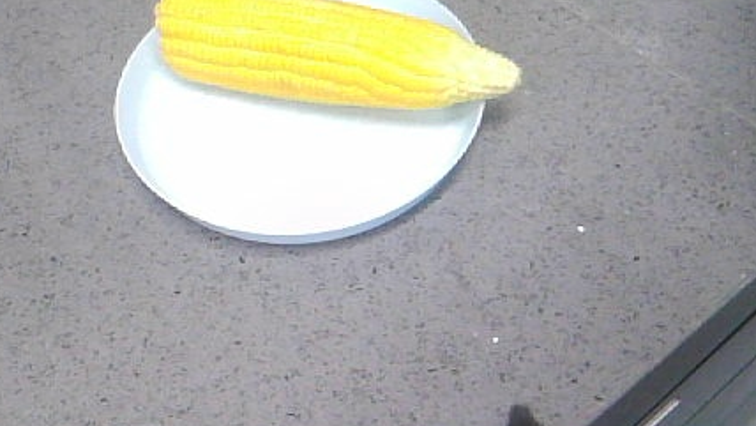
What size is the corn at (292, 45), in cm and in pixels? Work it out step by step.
Physical size ≈ 17.7 cm
Opposite edges: (155, 23), (518, 82)
Size in pixels = √((518 − 155)² + (82 − 23)²) = 368 px
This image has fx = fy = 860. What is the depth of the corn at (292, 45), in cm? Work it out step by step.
Depth = focal length × physical size / size in pixels = 860 × 17.7 / 368 = 41.4 cm
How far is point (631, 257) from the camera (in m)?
0.382
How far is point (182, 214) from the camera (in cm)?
41.2
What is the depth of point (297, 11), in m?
0.407
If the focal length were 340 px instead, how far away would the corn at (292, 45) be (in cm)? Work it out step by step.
Depth = focal length × physical size / size in pixels = 340 × 17.7 / 368 = 16.4 cm
